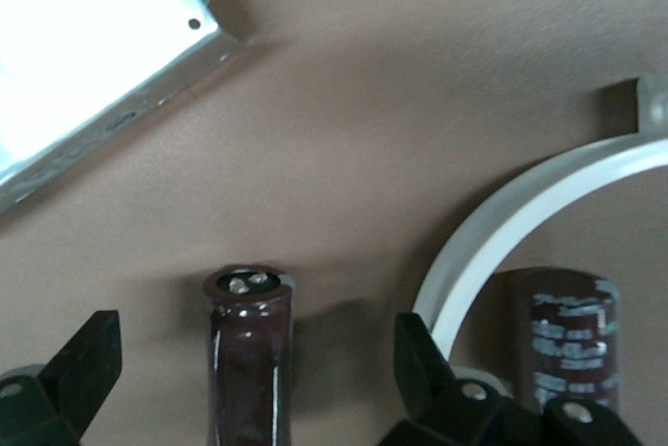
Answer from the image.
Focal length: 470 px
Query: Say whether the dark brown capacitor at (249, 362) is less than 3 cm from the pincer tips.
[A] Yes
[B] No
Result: [A]
